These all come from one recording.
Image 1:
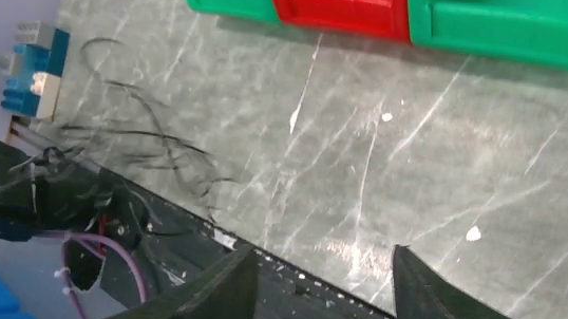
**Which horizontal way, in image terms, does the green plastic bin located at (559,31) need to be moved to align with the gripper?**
left

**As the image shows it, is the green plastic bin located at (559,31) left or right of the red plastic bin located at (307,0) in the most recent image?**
right

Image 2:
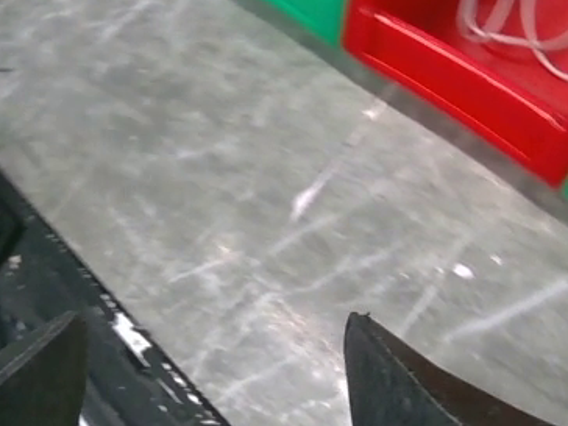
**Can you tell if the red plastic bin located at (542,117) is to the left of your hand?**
no

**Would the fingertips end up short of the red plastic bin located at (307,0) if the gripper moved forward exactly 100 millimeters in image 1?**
yes

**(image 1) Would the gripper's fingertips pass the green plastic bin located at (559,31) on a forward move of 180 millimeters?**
yes

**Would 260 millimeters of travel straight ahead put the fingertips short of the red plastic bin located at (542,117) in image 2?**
no

